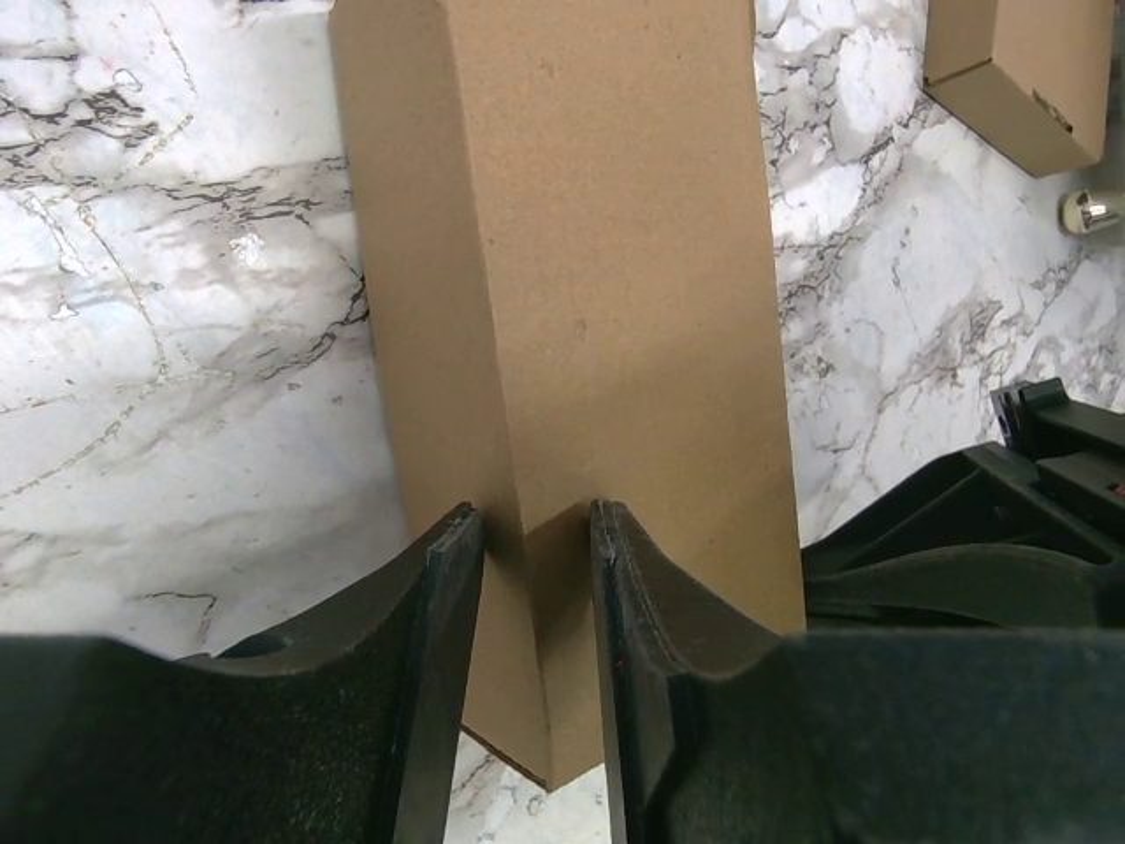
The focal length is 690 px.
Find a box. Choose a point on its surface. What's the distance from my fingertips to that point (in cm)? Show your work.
Where the fingertips would meet: pixel (535, 517), depth ≈ 14.9 cm
Box: pixel (556, 157), depth ≈ 14.0 cm
Forward = object depth - fingertip depth = 14.0 - 14.9 = -0.9 cm
Right of the fingertips ≈ 0.5 cm
Down from the fingertips ≈ -7.4 cm
Distance = √(forward² + right² + down²) = √((-0.9)² + 0.5² + (-7.4)²) = 7.5 cm
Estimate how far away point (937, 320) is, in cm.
33.8
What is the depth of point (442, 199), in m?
0.139
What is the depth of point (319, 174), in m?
0.166
